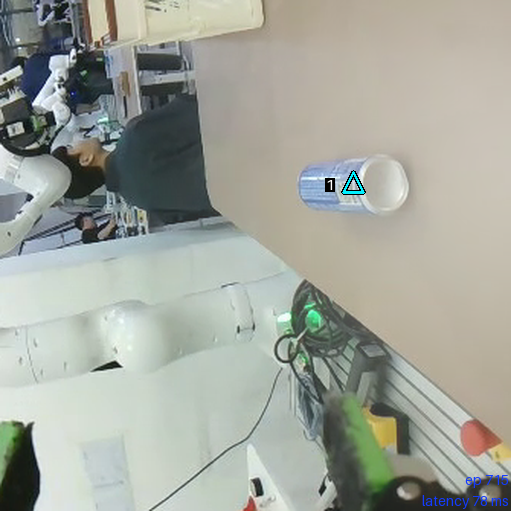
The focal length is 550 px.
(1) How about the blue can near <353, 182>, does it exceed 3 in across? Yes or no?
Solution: no
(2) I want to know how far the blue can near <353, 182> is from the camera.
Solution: It's roughly 17.9 in from the lens.
